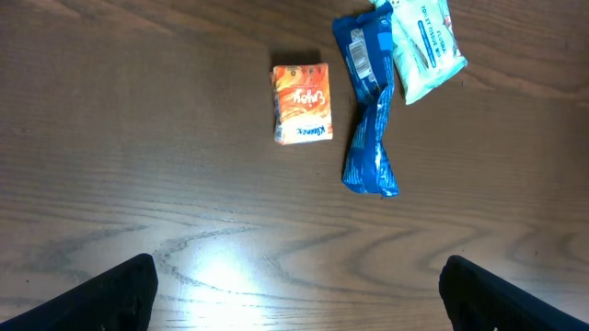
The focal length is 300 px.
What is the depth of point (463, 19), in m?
0.350
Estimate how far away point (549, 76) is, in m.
0.395
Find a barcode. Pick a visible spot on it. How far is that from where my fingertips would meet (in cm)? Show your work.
Where the fingertips would meet: at (293, 271), depth ≈ 9.5 cm
Barcode: at (359, 51), depth ≈ 29.0 cm
Forward = object depth − fingertip depth = 29.0 − 9.5 = 19.5 cm
Right of the fingertips ≈ 6.2 cm
Down from the fingertips ≈ -14.5 cm
Straight-line distance = √(forward² + right² + down²) = √(19.5² + 6.2² + (-14.5)²) = 25.1 cm
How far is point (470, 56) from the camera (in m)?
0.359
